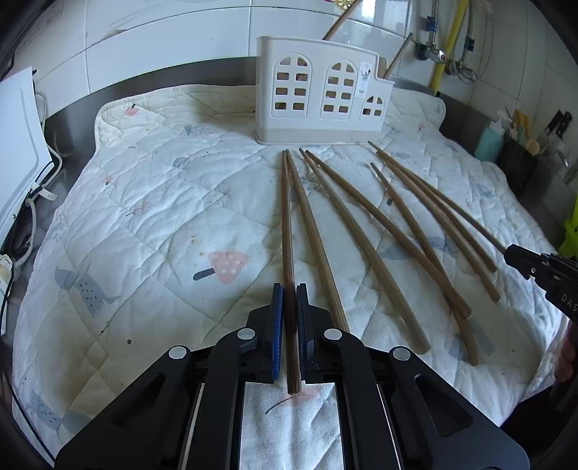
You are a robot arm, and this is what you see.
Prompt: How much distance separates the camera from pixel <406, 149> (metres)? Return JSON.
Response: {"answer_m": 0.317}

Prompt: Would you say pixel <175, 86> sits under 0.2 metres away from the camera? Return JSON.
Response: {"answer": false}

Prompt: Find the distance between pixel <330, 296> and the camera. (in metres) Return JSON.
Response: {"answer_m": 0.130}

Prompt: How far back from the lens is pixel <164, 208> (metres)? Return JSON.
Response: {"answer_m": 0.174}

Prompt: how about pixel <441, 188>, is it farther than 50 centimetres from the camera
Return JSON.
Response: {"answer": false}

